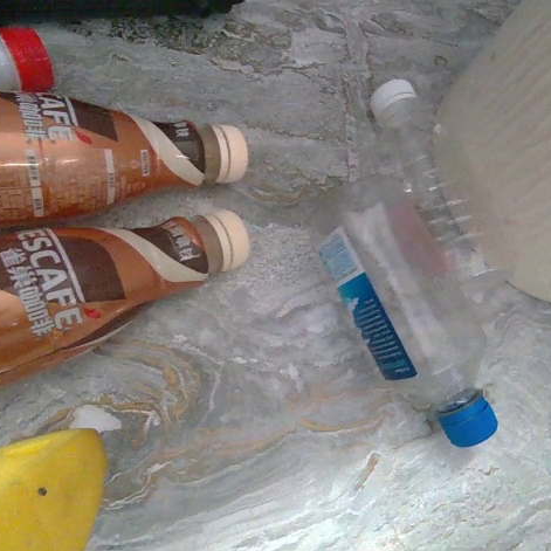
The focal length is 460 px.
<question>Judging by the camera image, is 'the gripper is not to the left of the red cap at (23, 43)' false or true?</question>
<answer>true</answer>
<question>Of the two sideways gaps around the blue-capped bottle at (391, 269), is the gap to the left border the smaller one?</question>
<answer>no</answer>
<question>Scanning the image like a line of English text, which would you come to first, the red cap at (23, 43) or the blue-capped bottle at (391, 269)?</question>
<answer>the red cap</answer>
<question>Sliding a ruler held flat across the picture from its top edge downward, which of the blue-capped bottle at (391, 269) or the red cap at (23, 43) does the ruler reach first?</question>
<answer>the red cap</answer>
